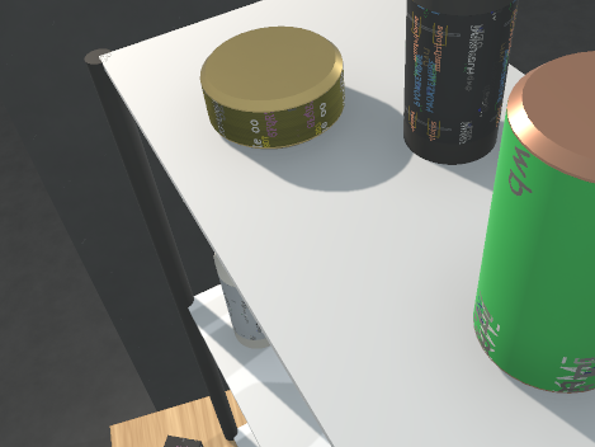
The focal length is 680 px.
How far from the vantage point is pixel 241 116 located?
378mm

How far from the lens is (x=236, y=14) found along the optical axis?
1.666 ft

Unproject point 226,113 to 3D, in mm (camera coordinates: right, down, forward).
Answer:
(-40, -62, 383)

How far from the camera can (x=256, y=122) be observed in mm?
378

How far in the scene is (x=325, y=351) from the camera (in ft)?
0.98

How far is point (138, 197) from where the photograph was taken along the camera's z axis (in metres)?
0.57

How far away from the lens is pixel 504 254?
0.24 meters

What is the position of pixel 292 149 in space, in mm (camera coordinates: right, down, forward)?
(-3, -43, 395)

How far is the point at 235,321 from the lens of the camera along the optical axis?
62.5 centimetres

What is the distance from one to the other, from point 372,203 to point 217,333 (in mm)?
347

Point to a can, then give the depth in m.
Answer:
(593, 212), 0.199 m

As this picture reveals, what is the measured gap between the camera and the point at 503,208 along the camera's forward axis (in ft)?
0.76
